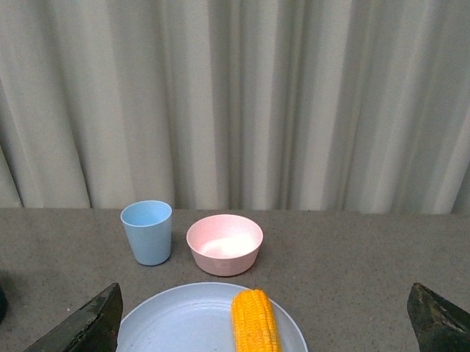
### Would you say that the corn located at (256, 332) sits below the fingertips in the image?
yes

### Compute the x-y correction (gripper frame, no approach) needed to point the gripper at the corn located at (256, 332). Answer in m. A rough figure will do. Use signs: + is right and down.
[0.02, 0.22]

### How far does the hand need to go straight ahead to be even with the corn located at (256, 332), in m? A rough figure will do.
0.18

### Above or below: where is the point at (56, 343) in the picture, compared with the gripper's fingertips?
below

